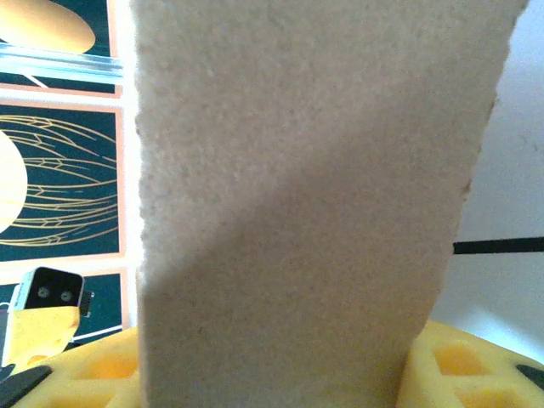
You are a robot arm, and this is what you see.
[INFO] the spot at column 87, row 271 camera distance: 0.66 m
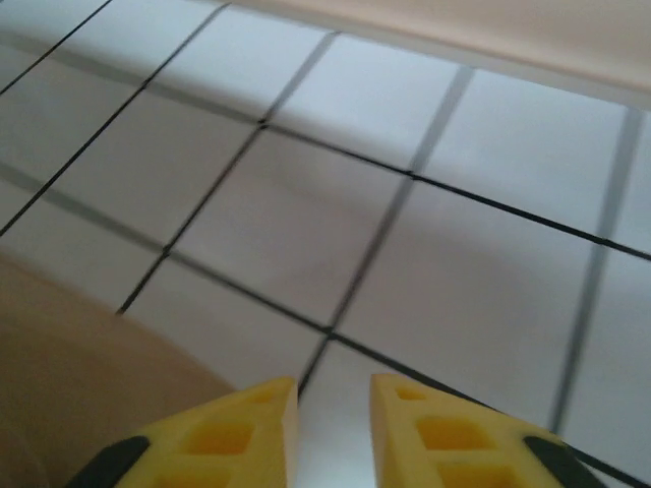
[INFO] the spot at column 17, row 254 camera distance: 0.22 m
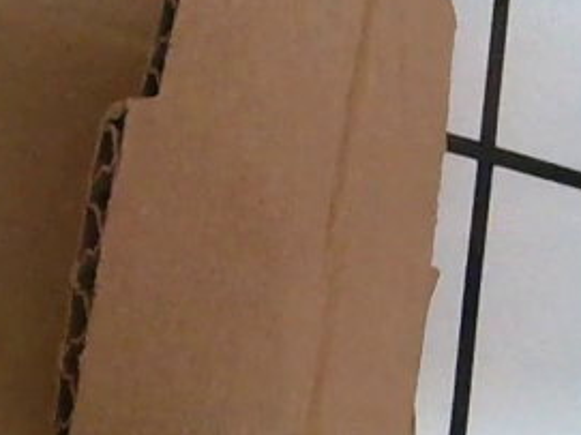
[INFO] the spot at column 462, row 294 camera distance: 0.17 m
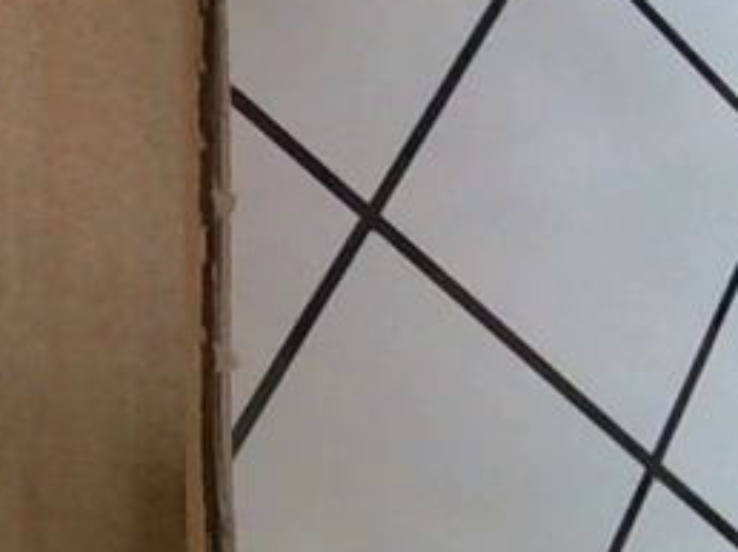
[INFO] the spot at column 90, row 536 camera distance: 0.17 m
